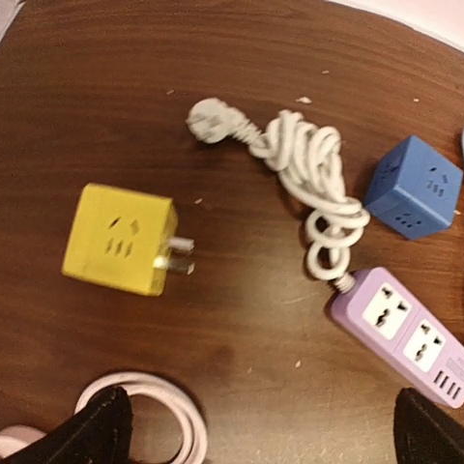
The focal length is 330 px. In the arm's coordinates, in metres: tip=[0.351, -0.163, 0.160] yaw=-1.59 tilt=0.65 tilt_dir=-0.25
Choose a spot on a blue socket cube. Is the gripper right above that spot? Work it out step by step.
Blue socket cube: at (413, 192)
Where the gripper would land: (228, 350)
Gap right in the image ≈ 0.130 m
Gap up in the image ≈ 0.116 m
Image right, in the arm's axes = (cos(yaw), sin(yaw)) = (cos(-1.59), sin(-1.59)) = (-0.019, -1.000)
Image up, in the arm's axes = (-sin(yaw), cos(yaw)) = (1.000, -0.019)
Move = gap right × image right + gap up × image up = 0.130 × (-0.019, -1.000) + 0.116 × (1.000, -0.019) = (0.114, -0.132) m
New position = tip + move = (0.351, -0.163) + (0.114, -0.132) = (0.465, -0.295) m
Distance to move = √(0.114² + (-0.132)²) = 0.174 m
Lined up (within 0.02 m)? 0.174 ≥ 0.02, so no
